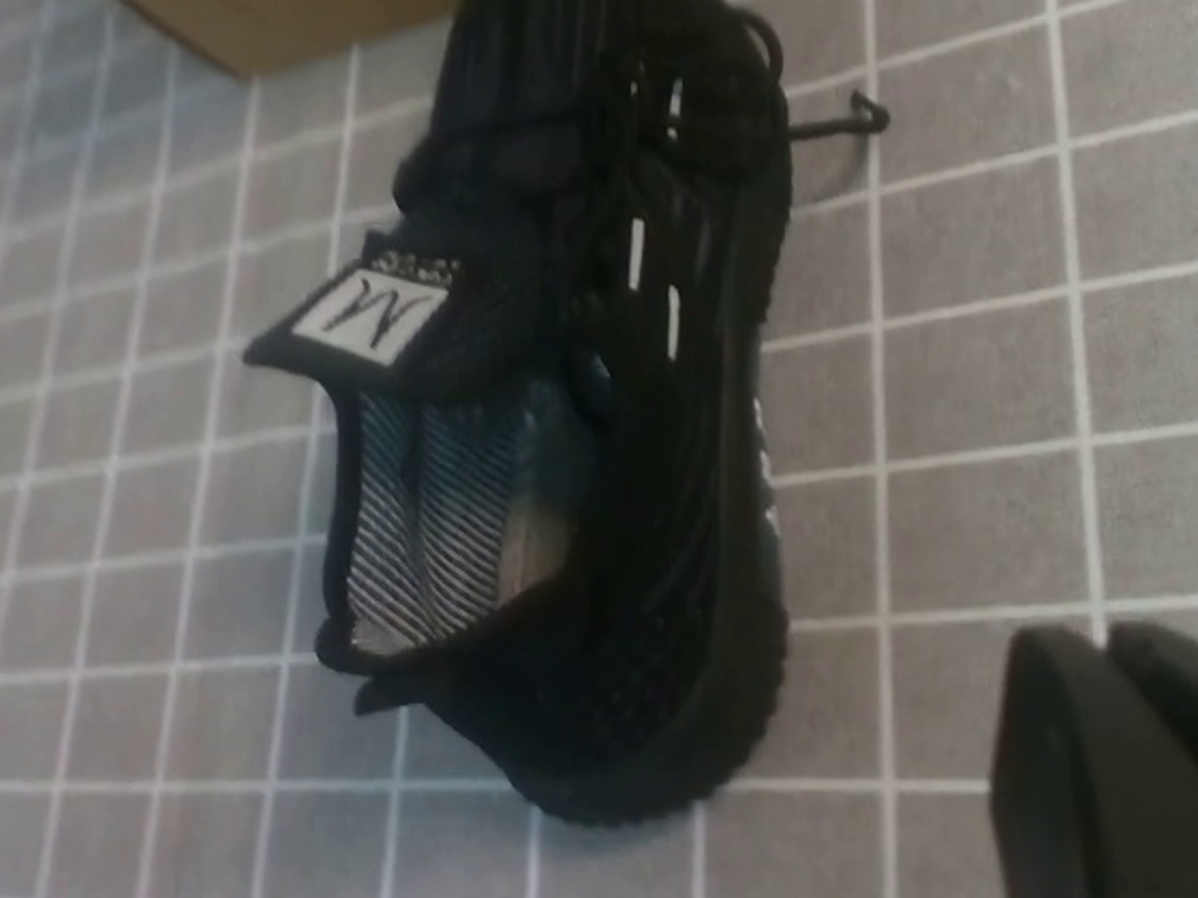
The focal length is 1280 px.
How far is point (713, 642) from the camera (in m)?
0.289
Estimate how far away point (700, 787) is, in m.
0.311
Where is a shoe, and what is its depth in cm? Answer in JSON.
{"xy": [625, 176], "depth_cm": 32.0}
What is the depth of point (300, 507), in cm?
42.1
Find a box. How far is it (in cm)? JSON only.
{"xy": [259, 13], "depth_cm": 45.3}
